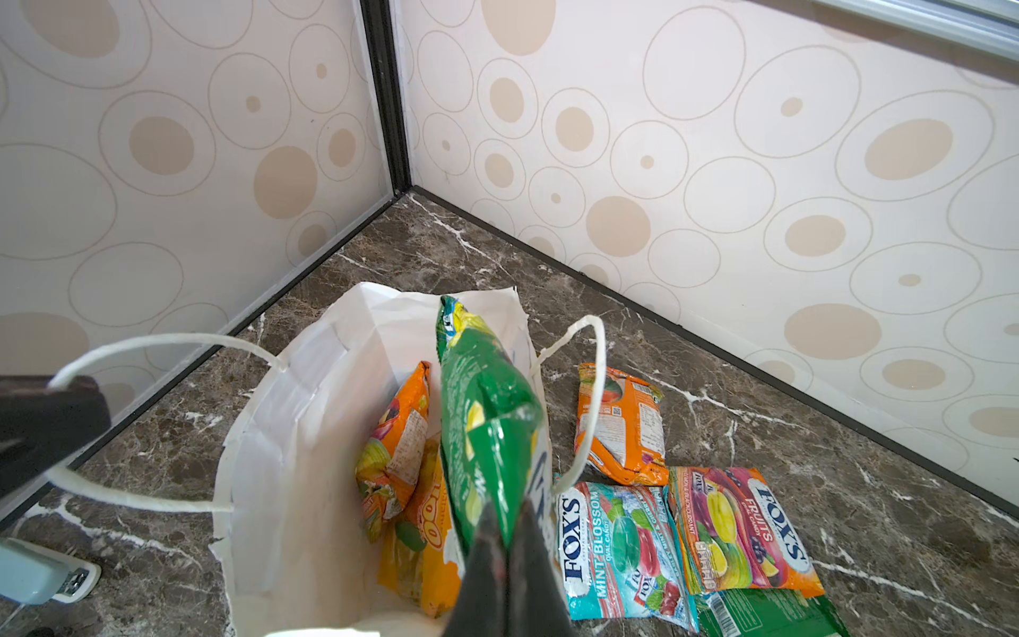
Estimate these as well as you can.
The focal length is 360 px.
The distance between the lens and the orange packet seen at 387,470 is 30.3 cm.
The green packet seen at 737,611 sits 37.1 cm from the camera.
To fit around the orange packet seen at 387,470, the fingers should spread 4.9 cm.
